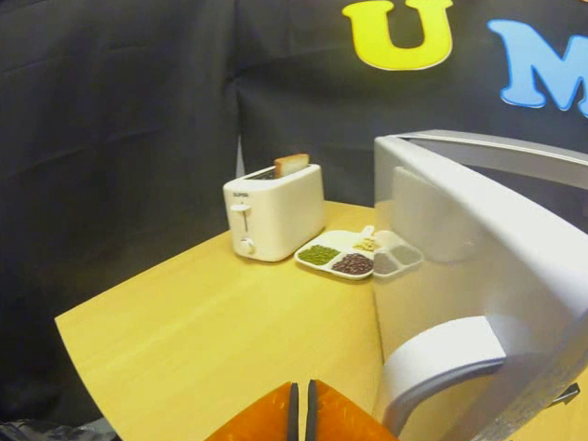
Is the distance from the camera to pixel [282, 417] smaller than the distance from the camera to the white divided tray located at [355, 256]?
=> Yes.
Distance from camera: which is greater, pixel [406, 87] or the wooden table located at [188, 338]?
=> Pixel [406, 87].
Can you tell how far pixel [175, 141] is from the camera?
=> Roughly 90.2cm.
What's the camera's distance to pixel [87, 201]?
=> Roughly 73.0cm.
